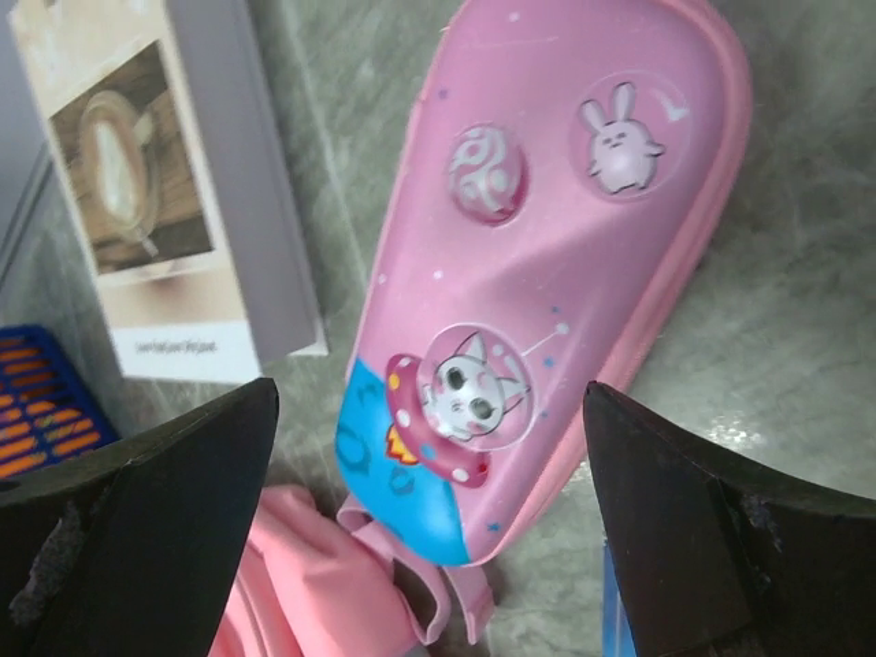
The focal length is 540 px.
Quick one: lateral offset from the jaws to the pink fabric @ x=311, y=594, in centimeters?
left by 6
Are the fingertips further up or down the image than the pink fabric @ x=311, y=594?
up
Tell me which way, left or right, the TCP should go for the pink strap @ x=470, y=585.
right
